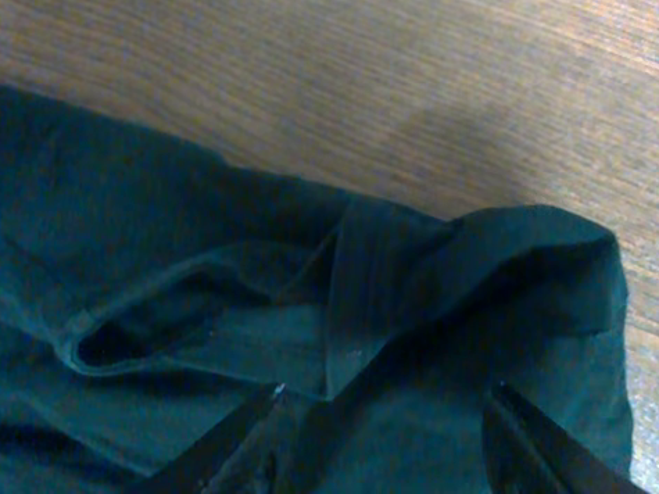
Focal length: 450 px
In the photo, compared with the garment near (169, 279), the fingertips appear lower.
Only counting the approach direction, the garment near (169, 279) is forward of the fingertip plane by 2.5 inches.
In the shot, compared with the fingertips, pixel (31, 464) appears lower.
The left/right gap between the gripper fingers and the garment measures 2.9 inches to the left.
